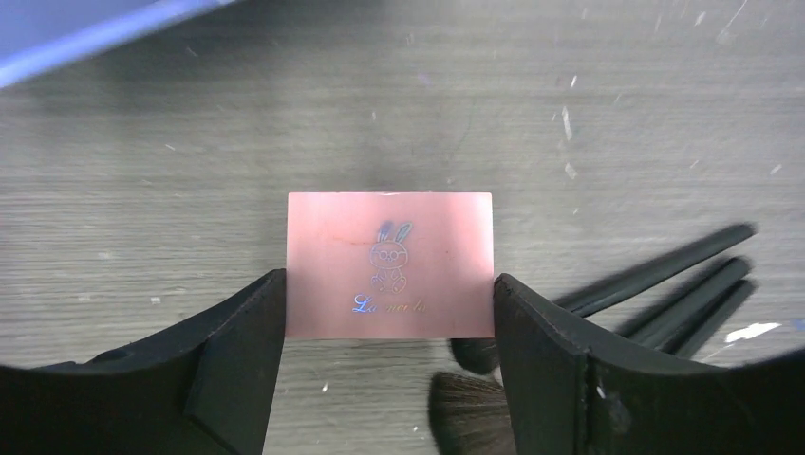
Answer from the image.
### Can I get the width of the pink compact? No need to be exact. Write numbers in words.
Five centimetres.

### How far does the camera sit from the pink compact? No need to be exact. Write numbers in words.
Fourteen centimetres.

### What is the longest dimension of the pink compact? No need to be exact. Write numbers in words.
Seven centimetres.

